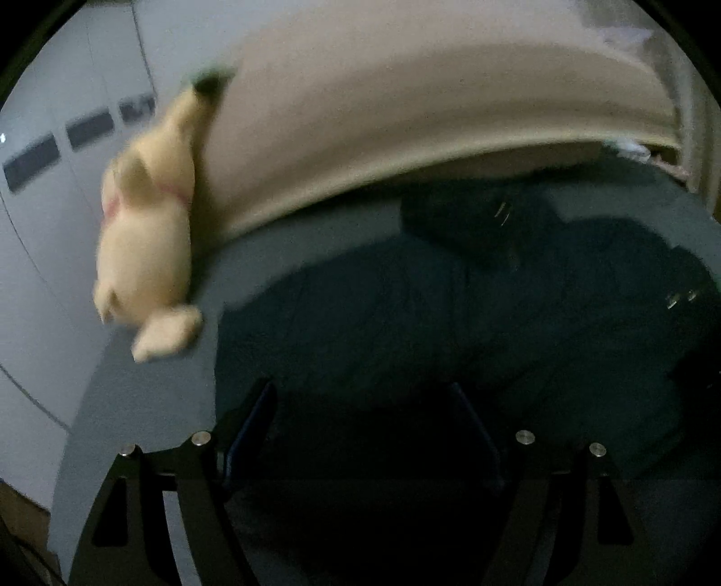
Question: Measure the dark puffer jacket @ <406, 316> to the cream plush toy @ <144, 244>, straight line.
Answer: 31.5 centimetres

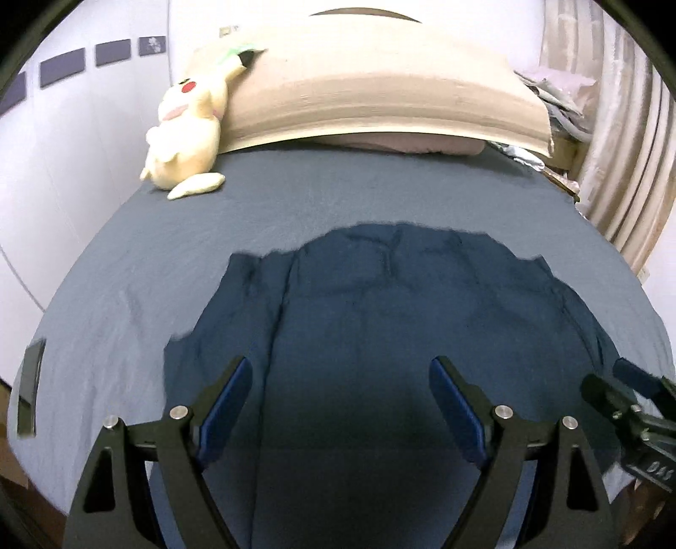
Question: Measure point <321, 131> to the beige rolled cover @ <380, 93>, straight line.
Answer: 17.1 centimetres

